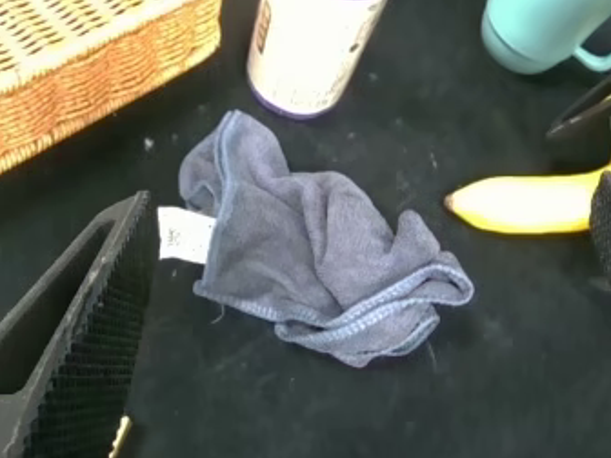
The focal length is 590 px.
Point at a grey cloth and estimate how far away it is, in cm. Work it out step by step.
Location: (311, 268)
Edges: (180, 180), (433, 328)
Size in the image = √((433 − 180)² + (328 − 180)²) = 293 px
Real size ≈ 15.4 cm
Depth = focal length × real size / size in the image = 590 × 15.4 / 293 = 31.0 cm
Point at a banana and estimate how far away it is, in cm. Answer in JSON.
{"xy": [510, 206], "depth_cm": 35.3}
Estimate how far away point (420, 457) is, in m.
0.298
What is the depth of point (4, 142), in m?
0.292
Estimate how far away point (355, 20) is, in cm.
29.9
